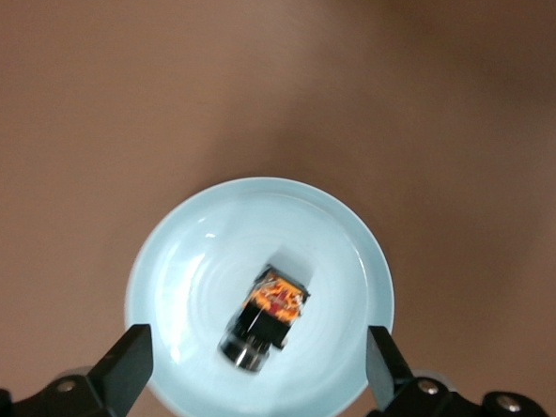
dist pixel column 227, row 327 to pixel column 535, row 266? Measure in centimetres. -> 24.4 centimeters
Figure out whether pixel column 47, row 392 or pixel column 535, row 266 is nearer the camera. -> pixel column 47, row 392
What's the 3D distance pixel column 348, row 287 to pixel column 555, row 29? Measure in centimetres. -> 25.5 centimeters
Estimate depth: pixel column 549, row 86. Measure in centimetres. -> 27.8 centimeters
